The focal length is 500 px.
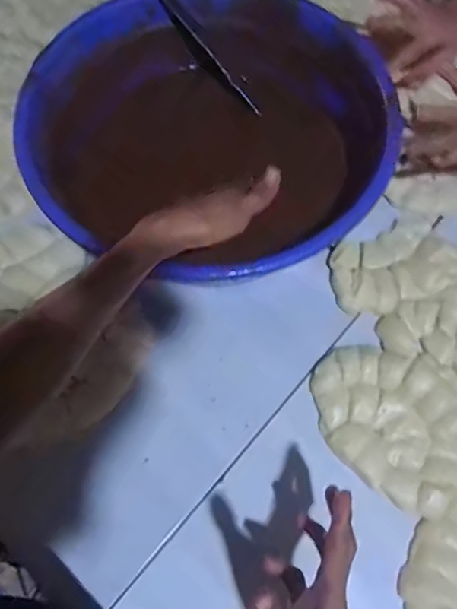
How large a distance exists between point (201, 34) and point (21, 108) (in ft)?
0.859

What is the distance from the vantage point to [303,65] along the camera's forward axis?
0.675 metres

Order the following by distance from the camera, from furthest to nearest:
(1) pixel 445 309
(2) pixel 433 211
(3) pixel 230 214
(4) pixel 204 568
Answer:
(2) pixel 433 211 > (1) pixel 445 309 > (4) pixel 204 568 > (3) pixel 230 214

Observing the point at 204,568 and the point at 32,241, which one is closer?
the point at 204,568

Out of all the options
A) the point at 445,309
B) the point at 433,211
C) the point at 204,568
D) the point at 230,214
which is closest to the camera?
the point at 230,214

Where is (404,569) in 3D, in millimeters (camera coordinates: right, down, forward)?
(176, 265, 503)

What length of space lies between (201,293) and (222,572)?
0.988 feet

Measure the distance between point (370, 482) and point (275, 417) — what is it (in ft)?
0.401

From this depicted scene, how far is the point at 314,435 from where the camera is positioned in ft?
1.839

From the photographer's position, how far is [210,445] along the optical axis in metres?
0.560

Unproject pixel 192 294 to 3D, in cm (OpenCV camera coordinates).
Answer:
(-4.2, -1.2, 60.1)

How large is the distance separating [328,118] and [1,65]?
510mm

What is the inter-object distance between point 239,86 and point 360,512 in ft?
1.874

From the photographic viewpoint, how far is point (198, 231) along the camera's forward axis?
426 mm

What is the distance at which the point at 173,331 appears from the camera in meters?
0.589

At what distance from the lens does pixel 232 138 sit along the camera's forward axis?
2.393ft

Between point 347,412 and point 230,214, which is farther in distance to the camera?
point 347,412

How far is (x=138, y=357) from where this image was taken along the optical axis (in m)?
0.576

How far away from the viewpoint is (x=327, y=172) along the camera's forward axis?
712mm

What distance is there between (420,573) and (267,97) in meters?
0.614

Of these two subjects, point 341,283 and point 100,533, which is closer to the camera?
point 100,533

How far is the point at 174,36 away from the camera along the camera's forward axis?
678 mm

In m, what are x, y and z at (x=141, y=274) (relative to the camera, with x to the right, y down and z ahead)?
(-0.073, -0.026, 0.422)
